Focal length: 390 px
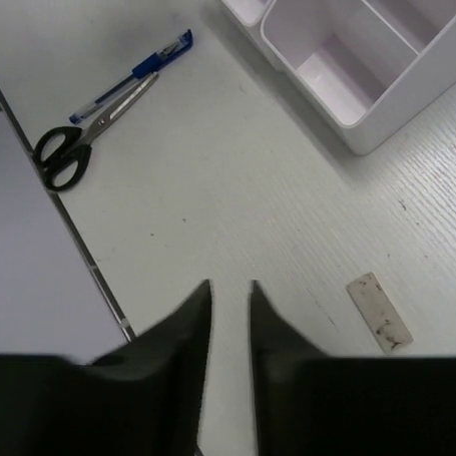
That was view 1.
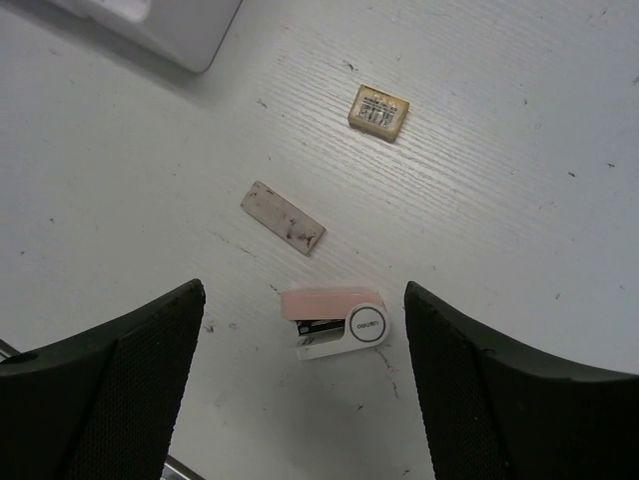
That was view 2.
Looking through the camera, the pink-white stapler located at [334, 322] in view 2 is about 0.235 meters away.
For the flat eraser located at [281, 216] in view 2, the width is 0.021 meters.
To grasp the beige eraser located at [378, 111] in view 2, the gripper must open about 0.032 meters.
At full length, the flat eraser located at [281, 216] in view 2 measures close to 0.055 meters.
